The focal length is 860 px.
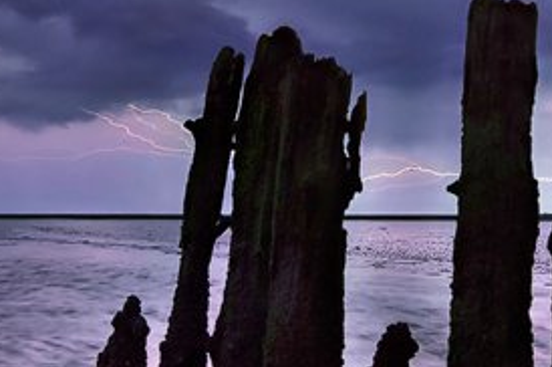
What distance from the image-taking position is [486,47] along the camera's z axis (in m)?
6.33

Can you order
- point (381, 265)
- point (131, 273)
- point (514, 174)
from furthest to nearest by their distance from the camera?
point (381, 265) > point (131, 273) > point (514, 174)

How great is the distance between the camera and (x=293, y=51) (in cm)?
772

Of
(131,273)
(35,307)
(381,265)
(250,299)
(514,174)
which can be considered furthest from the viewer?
(381,265)

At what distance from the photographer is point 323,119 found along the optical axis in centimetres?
705

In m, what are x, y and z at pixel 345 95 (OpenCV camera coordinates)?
(0.55, -0.71, 7.10)

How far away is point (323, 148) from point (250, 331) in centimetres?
168

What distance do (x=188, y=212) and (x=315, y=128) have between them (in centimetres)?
203

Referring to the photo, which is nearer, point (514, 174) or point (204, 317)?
point (514, 174)

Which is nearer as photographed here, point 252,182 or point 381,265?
point 252,182

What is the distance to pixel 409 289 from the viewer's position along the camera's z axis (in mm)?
30243

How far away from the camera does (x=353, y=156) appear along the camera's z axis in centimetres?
708

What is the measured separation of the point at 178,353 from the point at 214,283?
2284 cm

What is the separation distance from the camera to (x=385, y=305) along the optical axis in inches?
956

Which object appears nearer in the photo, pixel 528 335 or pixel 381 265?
pixel 528 335

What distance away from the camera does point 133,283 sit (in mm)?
28903

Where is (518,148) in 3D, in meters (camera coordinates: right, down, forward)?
(1.67, -0.25, 6.28)

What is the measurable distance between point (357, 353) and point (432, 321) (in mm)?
6044

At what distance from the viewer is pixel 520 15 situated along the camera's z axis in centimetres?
636

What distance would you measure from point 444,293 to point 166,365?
2157 centimetres

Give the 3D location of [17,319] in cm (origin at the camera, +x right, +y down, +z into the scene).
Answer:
(-556, 294, 1798)

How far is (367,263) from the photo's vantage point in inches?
1853

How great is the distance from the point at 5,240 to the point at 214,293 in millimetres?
46517
